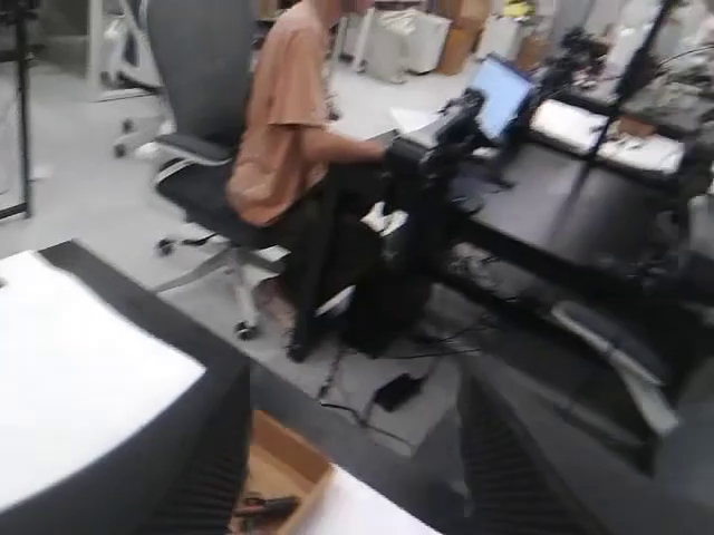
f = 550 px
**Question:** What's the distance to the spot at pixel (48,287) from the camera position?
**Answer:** ~0.799 metres

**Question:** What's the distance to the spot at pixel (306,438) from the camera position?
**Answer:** ~0.664 metres

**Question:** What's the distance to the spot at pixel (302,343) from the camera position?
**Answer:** ~1.769 metres

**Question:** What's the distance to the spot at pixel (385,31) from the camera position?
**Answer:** ~4.834 metres

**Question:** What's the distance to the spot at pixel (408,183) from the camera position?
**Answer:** ~1.122 metres

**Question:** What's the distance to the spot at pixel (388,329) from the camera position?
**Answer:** ~1.933 metres

